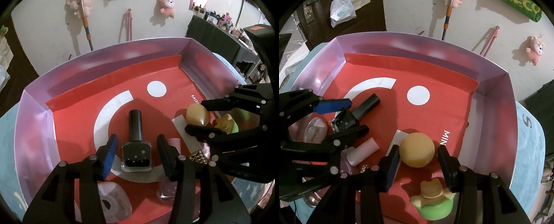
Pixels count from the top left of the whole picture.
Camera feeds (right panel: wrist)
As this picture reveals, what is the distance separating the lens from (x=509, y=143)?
0.073 meters

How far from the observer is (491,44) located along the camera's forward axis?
614 mm

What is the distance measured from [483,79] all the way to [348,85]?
22.2 cm

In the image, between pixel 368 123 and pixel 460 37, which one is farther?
pixel 460 37

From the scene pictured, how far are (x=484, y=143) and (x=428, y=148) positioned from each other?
7.6cm

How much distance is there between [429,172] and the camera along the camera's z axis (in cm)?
11.4

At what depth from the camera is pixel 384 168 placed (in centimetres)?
7.8

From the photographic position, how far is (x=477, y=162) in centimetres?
11.4

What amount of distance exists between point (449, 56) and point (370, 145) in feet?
0.491

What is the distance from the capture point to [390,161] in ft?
0.284

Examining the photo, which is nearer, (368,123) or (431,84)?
(368,123)

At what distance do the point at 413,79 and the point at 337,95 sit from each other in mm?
138

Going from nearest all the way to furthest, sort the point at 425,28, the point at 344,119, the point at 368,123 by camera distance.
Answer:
the point at 344,119
the point at 368,123
the point at 425,28

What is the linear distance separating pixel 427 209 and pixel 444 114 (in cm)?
11.6

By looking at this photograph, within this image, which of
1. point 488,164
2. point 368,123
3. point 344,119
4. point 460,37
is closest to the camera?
point 488,164

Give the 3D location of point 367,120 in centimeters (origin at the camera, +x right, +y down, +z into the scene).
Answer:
(-6.8, 1.1, 14.1)

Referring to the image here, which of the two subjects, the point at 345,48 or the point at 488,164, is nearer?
the point at 488,164

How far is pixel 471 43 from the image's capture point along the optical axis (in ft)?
2.471

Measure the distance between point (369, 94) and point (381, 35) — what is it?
9.5 centimetres

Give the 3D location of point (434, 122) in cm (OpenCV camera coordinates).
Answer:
(2.4, 1.4, 14.0)

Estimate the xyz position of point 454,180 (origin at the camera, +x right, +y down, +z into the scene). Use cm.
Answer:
(2.9, 5.1, 6.7)

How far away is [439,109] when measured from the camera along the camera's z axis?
146mm

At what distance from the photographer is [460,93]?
0.154m
